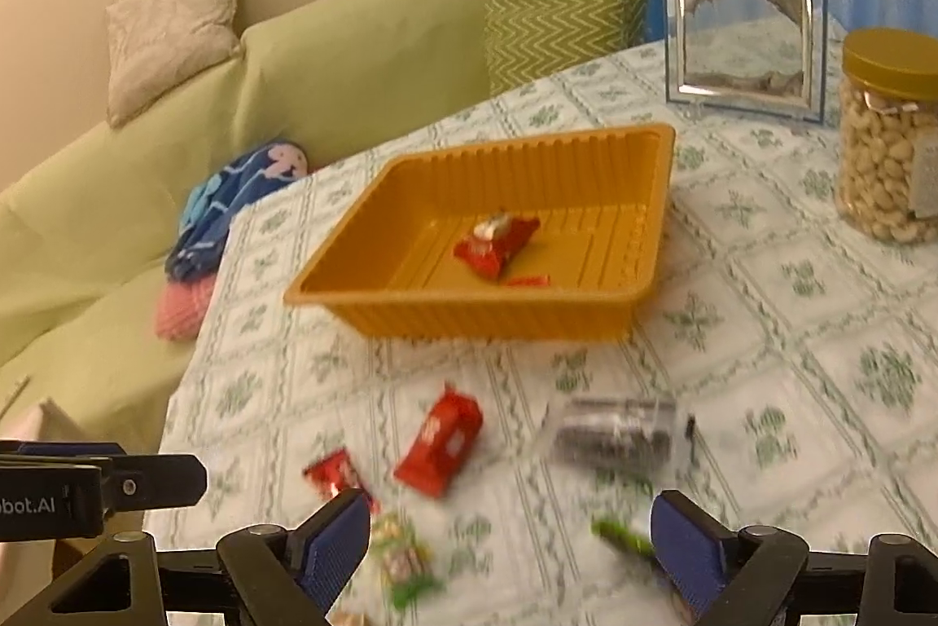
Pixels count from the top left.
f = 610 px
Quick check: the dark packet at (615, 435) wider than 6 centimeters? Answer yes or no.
No
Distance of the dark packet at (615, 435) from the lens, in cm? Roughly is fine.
It's roughly 32 centimeters from the lens.
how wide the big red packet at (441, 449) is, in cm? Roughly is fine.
The big red packet at (441, 449): about 3 centimeters.
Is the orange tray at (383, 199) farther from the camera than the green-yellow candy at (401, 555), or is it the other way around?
It would be the orange tray.
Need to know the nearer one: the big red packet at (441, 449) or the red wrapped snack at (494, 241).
The big red packet is nearer the lens.
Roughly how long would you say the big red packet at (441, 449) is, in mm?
About 65 millimeters, I think.
